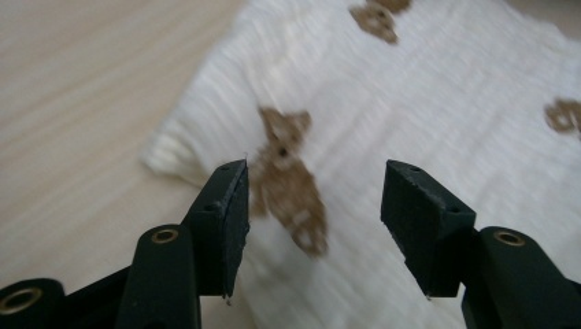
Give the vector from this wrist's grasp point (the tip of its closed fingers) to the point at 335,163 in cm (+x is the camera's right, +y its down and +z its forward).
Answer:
(1.4, -0.8, 4.8)

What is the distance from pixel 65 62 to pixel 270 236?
0.169m

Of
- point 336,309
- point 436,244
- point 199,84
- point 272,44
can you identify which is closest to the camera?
point 436,244

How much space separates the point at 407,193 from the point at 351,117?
0.098m

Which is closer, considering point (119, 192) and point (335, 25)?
point (119, 192)

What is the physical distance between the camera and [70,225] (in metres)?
0.143

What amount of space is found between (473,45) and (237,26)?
6.37 inches

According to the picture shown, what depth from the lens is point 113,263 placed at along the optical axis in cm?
13.7

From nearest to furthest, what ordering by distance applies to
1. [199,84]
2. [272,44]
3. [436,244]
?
[436,244] < [199,84] < [272,44]

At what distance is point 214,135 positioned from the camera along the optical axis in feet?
0.530

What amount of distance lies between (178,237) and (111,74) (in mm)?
162

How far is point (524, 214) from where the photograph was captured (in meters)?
0.154

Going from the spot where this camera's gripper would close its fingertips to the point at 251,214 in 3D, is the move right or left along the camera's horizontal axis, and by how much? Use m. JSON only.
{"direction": "left", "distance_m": 0.029}

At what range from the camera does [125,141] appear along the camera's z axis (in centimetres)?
16.3

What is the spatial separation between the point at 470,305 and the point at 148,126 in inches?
6.52

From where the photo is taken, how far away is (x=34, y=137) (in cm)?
16.2

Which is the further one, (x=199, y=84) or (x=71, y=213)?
(x=199, y=84)

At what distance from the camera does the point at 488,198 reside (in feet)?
0.516

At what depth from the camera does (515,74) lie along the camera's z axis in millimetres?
194

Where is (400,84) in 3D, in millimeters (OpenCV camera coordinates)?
(69, -51, 186)

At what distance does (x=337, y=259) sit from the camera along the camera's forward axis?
0.465 ft

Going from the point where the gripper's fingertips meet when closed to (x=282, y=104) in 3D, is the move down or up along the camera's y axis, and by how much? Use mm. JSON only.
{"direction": "up", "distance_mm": 43}

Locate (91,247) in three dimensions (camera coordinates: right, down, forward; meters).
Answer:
(-0.094, 0.039, 0.139)

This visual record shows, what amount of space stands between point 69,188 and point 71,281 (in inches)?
1.84

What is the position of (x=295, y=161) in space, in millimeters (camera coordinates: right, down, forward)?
(2, -2, 161)

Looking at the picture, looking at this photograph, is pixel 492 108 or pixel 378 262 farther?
pixel 492 108

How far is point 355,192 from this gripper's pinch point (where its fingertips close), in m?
0.049
